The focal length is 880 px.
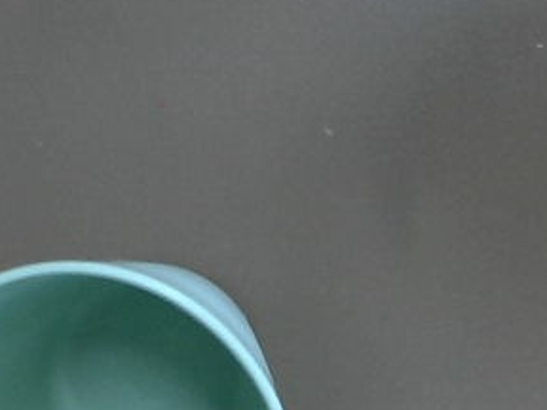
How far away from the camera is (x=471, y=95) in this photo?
236 mm

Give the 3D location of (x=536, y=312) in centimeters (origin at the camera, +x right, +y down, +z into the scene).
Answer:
(6.9, 2.8, 23.9)

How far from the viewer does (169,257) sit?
0.791 feet

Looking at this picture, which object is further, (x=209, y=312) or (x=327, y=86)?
(x=327, y=86)

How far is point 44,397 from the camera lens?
9.06 inches

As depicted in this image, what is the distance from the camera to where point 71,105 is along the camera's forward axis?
0.786 feet

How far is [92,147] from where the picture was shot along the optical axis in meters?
0.240

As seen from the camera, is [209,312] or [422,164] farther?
[422,164]

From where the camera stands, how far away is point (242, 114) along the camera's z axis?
0.238m

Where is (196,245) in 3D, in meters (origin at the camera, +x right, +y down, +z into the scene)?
(-0.021, 0.011, 0.241)

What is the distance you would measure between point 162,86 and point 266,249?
0.053m

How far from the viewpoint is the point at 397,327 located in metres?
0.240

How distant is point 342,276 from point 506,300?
43 mm

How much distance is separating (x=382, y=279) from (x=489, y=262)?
28 mm

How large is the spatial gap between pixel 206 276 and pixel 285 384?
0.036 meters

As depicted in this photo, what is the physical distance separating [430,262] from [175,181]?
0.236ft

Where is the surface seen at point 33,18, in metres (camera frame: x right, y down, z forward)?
(-0.067, -0.052, 0.239)

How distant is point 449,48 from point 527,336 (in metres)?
0.079

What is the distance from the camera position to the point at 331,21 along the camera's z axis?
0.774 feet

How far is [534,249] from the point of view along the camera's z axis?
0.238 m
